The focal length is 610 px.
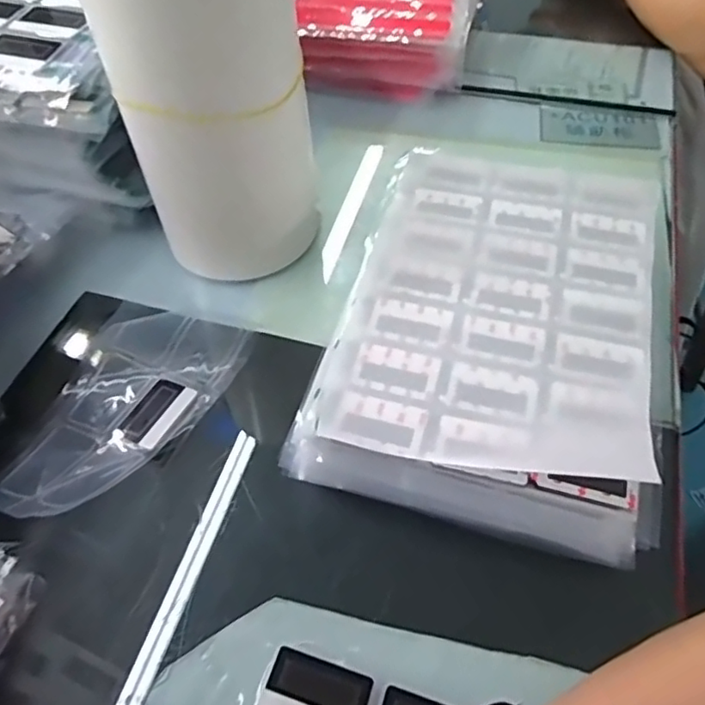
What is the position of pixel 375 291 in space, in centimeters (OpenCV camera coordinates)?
(1.6, -4.3, 43.3)

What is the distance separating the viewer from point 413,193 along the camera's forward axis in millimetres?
491

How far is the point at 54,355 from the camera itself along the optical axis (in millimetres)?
582

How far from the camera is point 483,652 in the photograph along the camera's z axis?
34.3cm

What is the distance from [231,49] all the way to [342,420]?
0.240 m

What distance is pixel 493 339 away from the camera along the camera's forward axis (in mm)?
402

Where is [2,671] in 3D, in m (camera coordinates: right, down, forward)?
(-0.194, 0.176, 0.340)

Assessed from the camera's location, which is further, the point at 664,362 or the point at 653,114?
the point at 653,114

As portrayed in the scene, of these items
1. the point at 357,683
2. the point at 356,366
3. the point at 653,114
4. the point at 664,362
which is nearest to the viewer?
the point at 357,683

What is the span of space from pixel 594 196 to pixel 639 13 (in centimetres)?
38.2

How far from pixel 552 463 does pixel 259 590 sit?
0.604 feet

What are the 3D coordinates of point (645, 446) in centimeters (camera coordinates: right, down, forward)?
(16.0, 5.1, 33.6)

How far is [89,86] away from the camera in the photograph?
439 millimetres

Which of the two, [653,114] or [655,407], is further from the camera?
[653,114]

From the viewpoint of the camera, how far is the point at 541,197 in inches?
18.97

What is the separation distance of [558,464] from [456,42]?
469 mm

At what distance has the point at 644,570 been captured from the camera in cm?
36.3

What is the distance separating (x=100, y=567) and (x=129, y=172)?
1.020 feet

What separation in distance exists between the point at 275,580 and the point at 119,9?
1.124 feet

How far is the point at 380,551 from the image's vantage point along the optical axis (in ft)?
1.209

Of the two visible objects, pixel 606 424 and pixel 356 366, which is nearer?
pixel 606 424

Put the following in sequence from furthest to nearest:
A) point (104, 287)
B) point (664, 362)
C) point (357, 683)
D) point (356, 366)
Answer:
point (104, 287), point (664, 362), point (356, 366), point (357, 683)

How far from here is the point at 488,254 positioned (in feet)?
1.465
